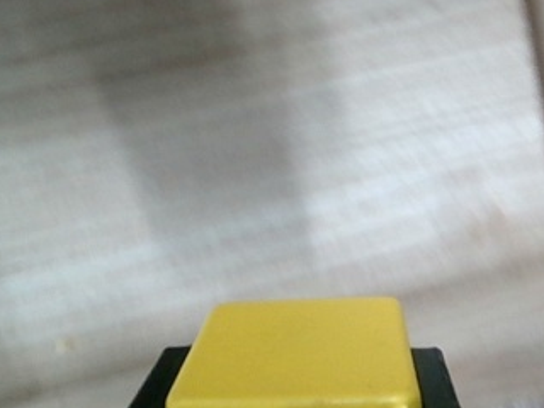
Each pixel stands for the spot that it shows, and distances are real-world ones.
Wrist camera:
straight-line distance the point at (381,215) to the point at (390,313): 11 cm.
the point at (225,26) → the point at (230,198) length: 7 cm.
depth at the point at (230,198): 27 cm.
